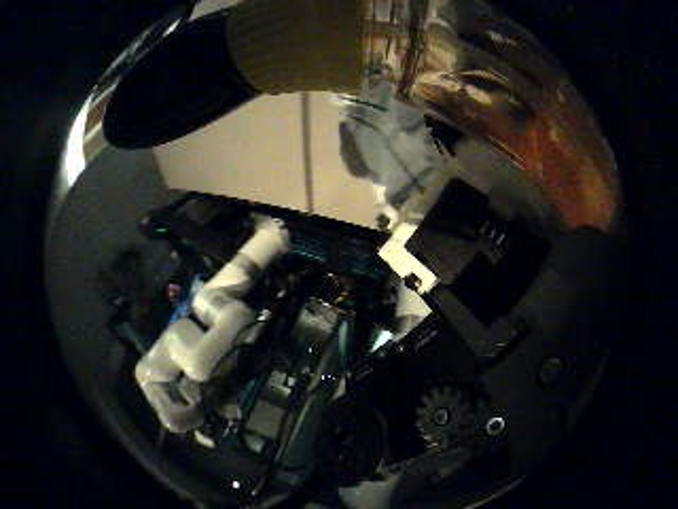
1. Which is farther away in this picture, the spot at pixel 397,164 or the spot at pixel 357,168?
the spot at pixel 357,168
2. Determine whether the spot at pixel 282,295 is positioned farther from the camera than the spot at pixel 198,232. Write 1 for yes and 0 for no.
0
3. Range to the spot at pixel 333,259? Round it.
48 cm
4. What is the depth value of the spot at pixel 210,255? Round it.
48 cm
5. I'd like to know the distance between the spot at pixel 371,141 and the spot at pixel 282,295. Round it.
41 cm
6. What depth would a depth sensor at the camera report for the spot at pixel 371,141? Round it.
18 cm
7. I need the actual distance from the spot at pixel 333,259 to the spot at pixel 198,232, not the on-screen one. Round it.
60 cm
